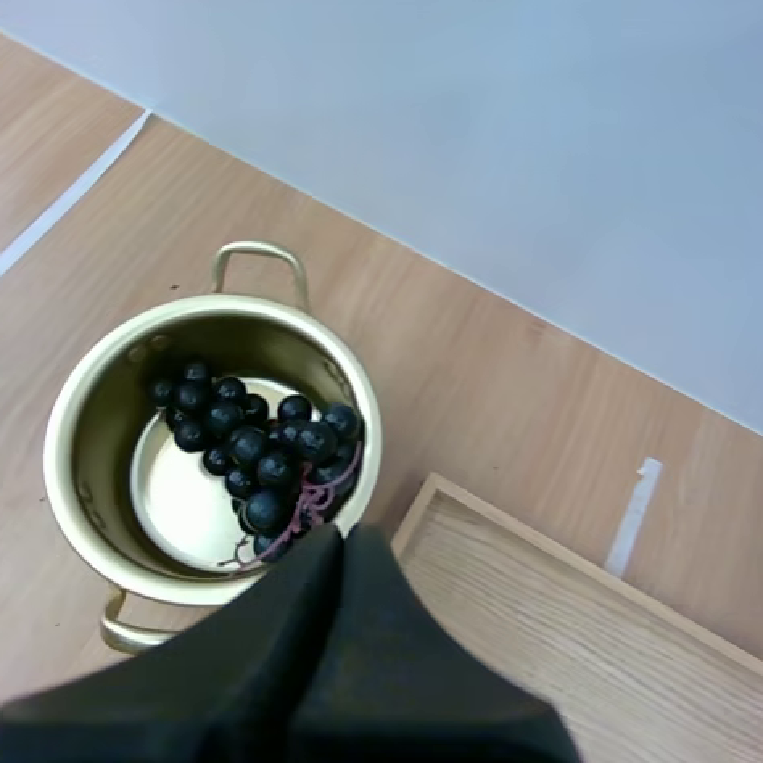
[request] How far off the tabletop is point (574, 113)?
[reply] Its height is 17.0 centimetres.
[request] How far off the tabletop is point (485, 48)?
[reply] Its height is 18.1 centimetres.
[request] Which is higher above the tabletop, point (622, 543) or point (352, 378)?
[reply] It's point (352, 378).
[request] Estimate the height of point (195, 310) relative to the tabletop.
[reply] It's 6.5 centimetres up.
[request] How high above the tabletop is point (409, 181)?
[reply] It's 6.4 centimetres up.
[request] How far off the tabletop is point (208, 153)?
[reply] It's 0.0 centimetres up.
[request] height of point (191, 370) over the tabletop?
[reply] Its height is 3.5 centimetres.
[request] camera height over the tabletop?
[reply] It's 38.3 centimetres up.
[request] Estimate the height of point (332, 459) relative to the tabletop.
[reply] It's 7.0 centimetres up.
